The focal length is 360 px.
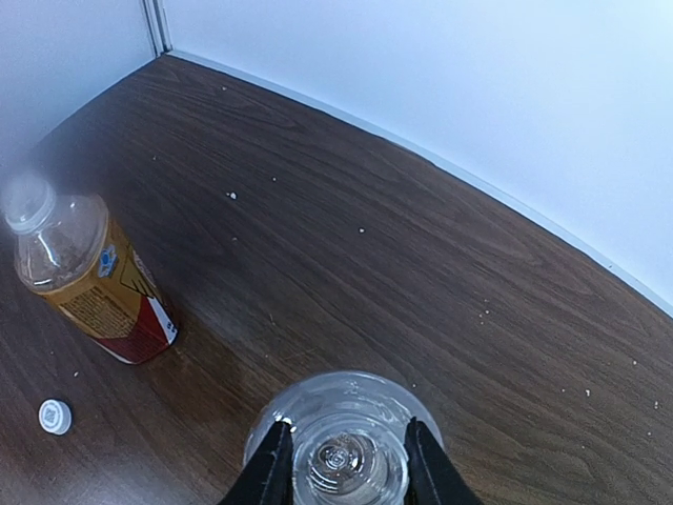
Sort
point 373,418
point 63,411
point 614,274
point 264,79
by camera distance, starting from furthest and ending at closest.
point 264,79, point 614,274, point 63,411, point 373,418

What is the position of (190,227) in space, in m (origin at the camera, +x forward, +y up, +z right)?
(0.335, 0.022, -0.150)

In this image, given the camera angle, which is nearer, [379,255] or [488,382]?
[488,382]

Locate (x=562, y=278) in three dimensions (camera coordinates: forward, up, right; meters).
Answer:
(0.337, -0.030, 0.240)

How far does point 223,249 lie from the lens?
32.5cm

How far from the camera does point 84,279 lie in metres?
0.158

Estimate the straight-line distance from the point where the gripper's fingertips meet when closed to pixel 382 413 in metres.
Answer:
0.013

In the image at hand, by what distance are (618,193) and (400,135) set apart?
277mm

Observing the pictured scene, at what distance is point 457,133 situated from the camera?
0.390m

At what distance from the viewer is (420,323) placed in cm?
30.1

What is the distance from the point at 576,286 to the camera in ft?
1.093

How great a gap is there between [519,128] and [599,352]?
0.830 ft

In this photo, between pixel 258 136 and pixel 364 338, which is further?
pixel 258 136

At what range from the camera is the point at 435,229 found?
1.168 ft

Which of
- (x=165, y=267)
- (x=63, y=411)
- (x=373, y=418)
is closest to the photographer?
(x=373, y=418)

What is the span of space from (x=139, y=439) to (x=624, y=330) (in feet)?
1.608

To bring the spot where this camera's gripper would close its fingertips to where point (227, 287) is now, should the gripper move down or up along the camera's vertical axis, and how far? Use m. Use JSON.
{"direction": "up", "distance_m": 0.021}

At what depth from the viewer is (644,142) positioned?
0.255 meters

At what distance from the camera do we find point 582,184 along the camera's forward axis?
333 mm

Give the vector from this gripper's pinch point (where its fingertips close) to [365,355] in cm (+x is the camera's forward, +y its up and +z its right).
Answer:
(19.1, -3.1, 1.8)

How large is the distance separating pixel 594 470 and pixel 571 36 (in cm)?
40.0

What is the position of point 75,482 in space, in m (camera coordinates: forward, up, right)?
(0.194, -0.193, -0.221)

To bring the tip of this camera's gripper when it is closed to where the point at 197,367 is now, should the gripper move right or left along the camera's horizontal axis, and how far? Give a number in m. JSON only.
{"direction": "left", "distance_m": 0.119}

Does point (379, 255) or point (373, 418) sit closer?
point (373, 418)

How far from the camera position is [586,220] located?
35.7 centimetres

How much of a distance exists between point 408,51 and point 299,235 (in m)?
0.235

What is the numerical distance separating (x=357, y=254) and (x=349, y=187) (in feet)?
0.270
